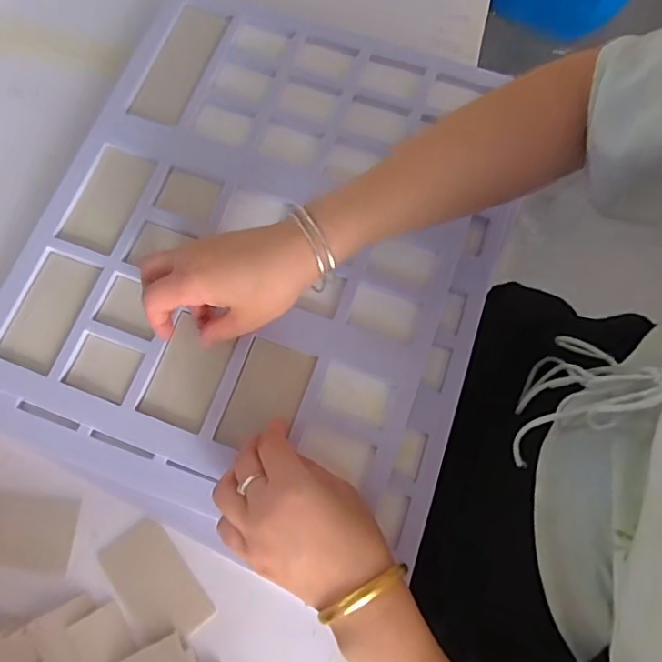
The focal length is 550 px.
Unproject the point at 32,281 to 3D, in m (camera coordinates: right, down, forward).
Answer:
(-0.253, -0.042, 0.439)

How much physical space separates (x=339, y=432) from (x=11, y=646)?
0.942 ft

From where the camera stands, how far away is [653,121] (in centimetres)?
30.0

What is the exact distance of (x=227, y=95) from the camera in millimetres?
505

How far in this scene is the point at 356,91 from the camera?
509 millimetres

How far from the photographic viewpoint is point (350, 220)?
35.5 cm

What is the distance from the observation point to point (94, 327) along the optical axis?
427mm

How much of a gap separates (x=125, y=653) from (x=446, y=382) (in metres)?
0.319

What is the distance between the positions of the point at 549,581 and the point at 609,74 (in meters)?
0.327

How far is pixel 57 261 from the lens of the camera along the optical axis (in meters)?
0.445

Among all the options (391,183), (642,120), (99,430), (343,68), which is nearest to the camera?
(642,120)

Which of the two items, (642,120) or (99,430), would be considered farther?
(99,430)

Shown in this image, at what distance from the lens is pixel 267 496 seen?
0.334m

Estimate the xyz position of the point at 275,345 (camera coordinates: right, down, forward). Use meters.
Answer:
(-0.045, 0.011, 0.434)

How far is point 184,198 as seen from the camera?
1.540ft

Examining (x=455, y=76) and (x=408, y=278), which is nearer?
(x=408, y=278)

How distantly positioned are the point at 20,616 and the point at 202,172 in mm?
387

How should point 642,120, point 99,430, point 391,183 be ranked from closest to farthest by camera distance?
1. point 642,120
2. point 391,183
3. point 99,430

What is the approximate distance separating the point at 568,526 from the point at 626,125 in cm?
25.6

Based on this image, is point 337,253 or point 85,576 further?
point 85,576

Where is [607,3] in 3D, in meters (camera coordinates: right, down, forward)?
(0.658, -0.788, 1.378)

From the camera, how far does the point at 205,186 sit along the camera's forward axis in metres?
0.474

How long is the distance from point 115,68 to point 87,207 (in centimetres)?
17.8
